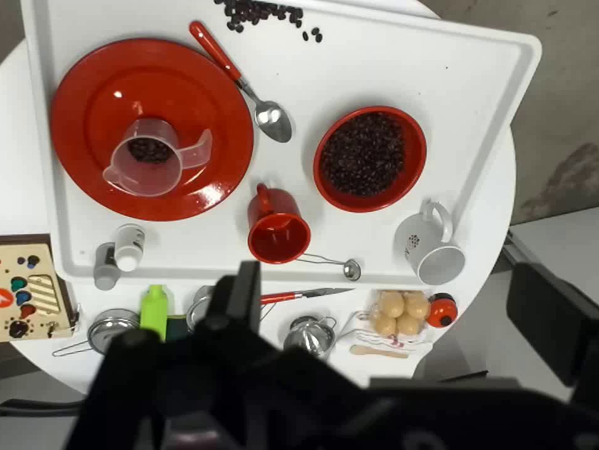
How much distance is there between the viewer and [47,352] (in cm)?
80.4

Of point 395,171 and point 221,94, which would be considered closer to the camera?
point 221,94

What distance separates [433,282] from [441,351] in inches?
37.91

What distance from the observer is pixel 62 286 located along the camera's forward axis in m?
0.709

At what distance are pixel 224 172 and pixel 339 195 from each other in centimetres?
17.4

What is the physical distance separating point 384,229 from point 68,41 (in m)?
0.535

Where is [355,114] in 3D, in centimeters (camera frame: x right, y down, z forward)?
(7.4, -14.6, 60.4)

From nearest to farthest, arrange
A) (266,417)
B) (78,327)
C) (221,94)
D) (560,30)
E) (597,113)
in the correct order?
(266,417) < (221,94) < (78,327) < (560,30) < (597,113)

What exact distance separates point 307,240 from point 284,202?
0.064 m

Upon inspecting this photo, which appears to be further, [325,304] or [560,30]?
[560,30]

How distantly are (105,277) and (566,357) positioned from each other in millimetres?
626

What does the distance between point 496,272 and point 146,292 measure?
159.0 cm

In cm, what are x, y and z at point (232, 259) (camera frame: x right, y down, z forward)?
(-11.2, 5.7, 76.1)

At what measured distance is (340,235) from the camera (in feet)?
2.550

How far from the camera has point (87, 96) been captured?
1.860 ft

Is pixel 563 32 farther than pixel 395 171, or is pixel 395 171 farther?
pixel 563 32

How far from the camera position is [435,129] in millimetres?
695

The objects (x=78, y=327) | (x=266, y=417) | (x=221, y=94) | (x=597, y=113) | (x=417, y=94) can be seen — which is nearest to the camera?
(x=266, y=417)

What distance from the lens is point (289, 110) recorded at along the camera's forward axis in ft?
2.107

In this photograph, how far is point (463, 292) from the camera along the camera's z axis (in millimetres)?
926

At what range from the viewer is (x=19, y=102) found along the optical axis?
56.9 cm

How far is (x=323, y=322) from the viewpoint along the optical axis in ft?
2.933

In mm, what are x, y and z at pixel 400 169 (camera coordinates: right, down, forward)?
(151, -84, 685)
